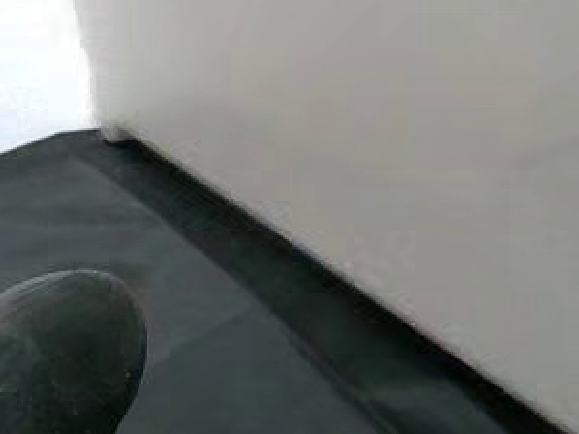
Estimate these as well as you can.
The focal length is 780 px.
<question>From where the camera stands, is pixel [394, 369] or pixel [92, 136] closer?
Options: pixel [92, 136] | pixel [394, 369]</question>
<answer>pixel [394, 369]</answer>
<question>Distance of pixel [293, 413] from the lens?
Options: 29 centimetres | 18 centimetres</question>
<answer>29 centimetres</answer>
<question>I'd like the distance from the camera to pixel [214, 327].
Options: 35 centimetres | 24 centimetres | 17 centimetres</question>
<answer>35 centimetres</answer>
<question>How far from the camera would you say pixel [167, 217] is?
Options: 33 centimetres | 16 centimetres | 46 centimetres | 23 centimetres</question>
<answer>46 centimetres</answer>
